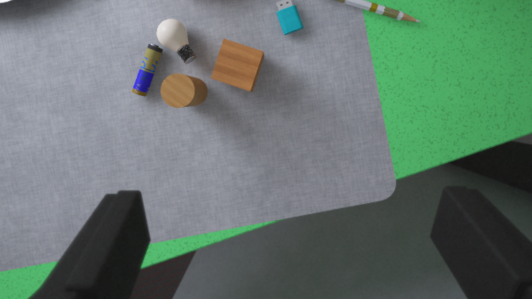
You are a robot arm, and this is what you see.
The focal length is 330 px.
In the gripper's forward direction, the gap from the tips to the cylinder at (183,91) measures 7.0 inches.
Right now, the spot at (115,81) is 11.3 inches from the gripper tips.
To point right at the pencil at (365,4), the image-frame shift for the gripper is up.
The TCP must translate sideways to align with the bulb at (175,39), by 3.4 inches left.
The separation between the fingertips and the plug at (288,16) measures 9.8 inches.
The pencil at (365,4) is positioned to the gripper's right.
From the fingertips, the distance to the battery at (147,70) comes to 10.1 inches.
